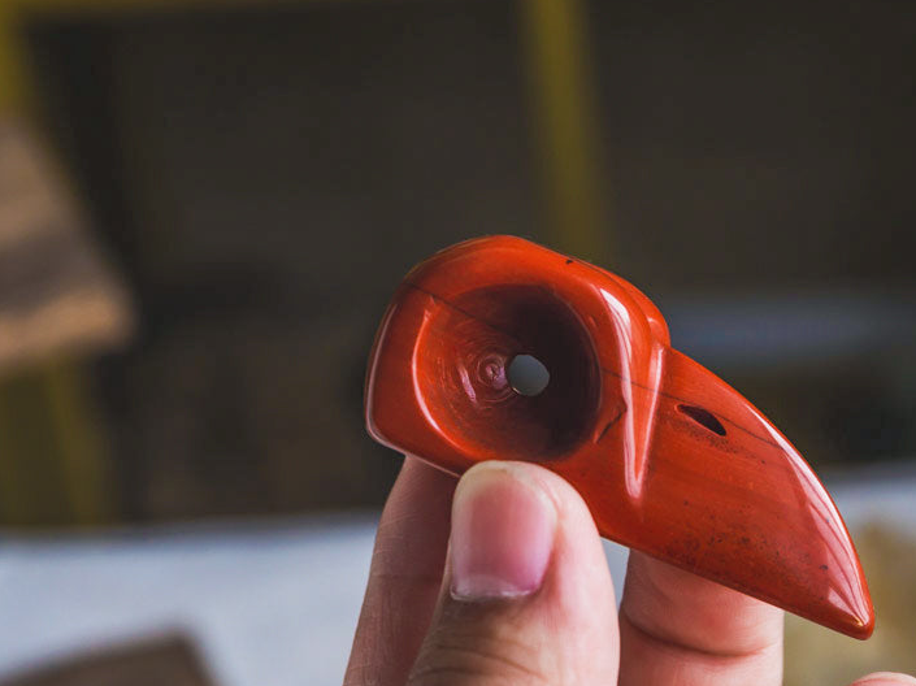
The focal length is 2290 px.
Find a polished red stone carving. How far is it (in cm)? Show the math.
Location: (608, 420)
Opposite edges: (398, 291), (869, 599)
Span in pixels = √((869 - 398)² + (599 - 291)²) = 563 px
True span ≈ 5.6 cm
Depth = focal length · true span / span in pixels = 2290 · 5.6 / 563 = 22.8 cm
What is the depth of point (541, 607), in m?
0.214
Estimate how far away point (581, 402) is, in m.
0.229
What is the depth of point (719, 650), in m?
0.255
